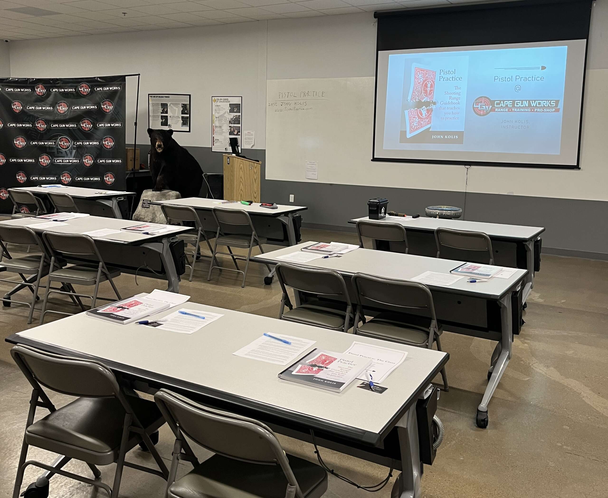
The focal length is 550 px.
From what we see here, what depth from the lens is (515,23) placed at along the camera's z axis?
6805mm

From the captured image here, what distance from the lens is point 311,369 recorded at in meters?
1.73

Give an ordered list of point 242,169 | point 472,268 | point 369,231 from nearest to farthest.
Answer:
point 472,268, point 369,231, point 242,169

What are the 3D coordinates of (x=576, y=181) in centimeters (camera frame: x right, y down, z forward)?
(334, -82, 677)

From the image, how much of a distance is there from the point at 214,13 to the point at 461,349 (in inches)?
248

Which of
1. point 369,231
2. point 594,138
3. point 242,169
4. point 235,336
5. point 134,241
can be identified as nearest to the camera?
point 235,336

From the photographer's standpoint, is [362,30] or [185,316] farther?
[362,30]

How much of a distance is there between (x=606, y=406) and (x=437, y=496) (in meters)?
1.36

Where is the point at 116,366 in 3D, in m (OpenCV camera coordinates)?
(-0.60, 0.38, 1.77)

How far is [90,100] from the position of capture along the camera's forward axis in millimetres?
8719

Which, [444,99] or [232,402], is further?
[444,99]

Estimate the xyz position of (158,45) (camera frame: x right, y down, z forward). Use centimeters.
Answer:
(-251, -351, 952)

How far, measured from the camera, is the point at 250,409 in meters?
1.53

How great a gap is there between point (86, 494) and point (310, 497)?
116 cm

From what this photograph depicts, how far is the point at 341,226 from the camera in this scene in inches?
329

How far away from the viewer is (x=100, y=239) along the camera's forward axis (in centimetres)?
386

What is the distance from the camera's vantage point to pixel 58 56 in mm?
10680

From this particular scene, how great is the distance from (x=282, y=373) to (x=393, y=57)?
22.1 feet

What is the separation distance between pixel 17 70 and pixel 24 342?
11.2 m

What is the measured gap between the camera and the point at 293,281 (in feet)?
10.3

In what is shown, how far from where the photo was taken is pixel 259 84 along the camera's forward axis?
8.69 metres

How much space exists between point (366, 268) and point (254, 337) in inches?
51.3
